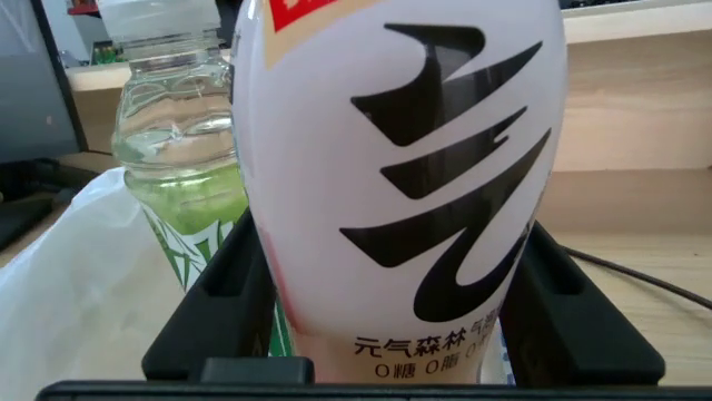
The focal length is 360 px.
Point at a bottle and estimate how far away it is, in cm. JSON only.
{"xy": [402, 93], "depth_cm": 5.2}
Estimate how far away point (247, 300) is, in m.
0.08
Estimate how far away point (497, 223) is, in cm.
6.6
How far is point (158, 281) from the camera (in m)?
0.22
